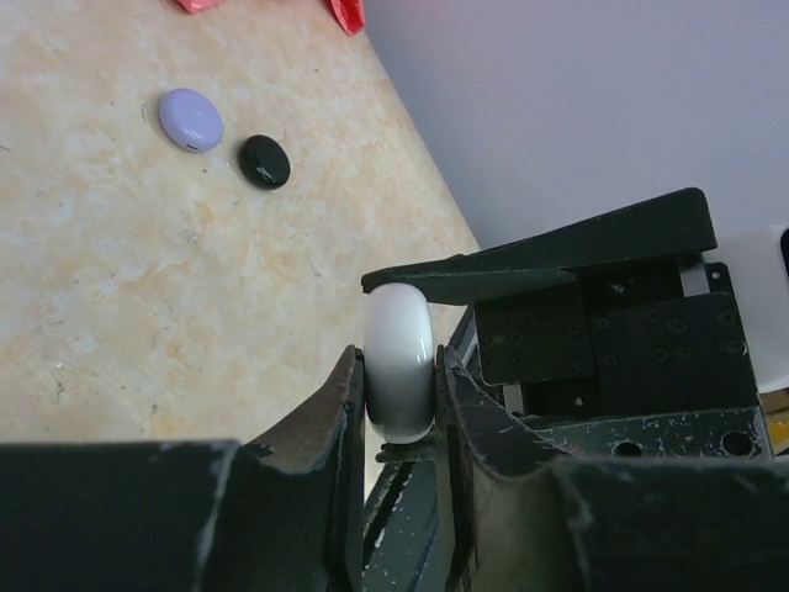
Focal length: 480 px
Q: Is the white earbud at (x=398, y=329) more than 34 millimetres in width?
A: Nope.
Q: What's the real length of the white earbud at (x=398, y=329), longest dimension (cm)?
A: Approx. 4.6 centimetres.
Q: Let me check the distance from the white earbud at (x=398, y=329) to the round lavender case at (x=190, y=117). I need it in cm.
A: Approx. 31.6 centimetres.
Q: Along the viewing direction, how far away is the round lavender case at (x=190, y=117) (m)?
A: Approx. 0.363 metres.
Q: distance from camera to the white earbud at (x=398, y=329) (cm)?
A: Approx. 13.1 centimetres.
